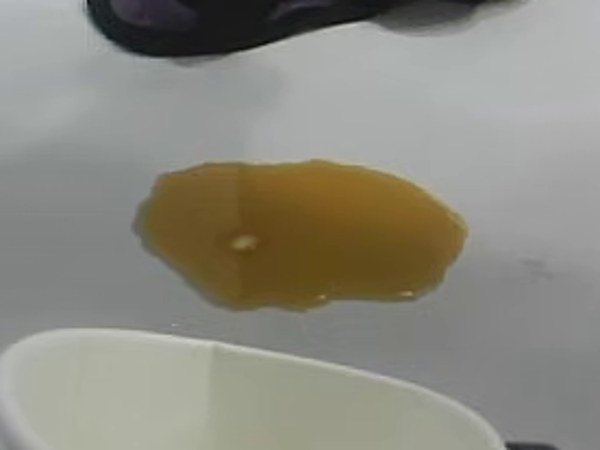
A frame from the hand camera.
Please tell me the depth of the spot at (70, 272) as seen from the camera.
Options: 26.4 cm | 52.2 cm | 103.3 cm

26.4 cm

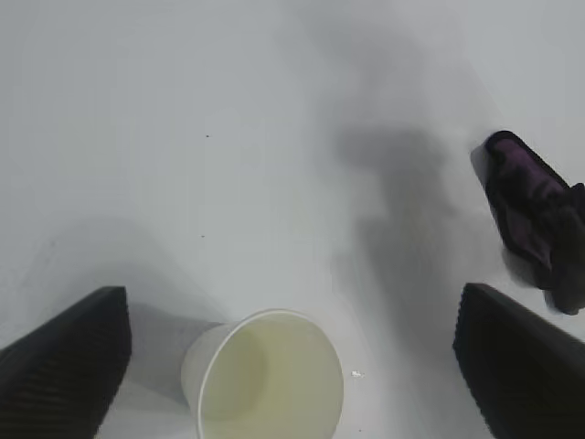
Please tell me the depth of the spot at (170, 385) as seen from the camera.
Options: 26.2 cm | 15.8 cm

26.2 cm

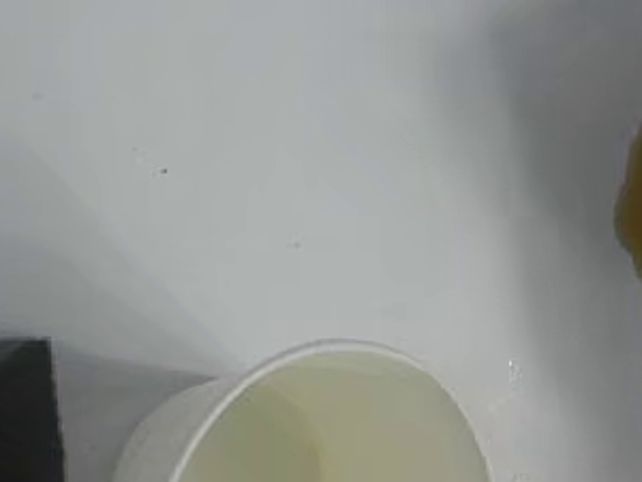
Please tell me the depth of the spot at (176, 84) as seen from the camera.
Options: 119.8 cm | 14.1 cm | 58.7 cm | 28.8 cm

28.8 cm

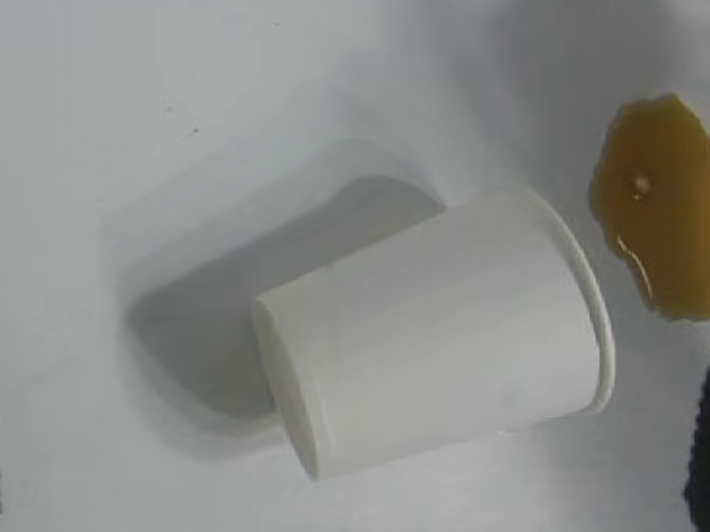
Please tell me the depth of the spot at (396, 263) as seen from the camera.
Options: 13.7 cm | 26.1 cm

26.1 cm

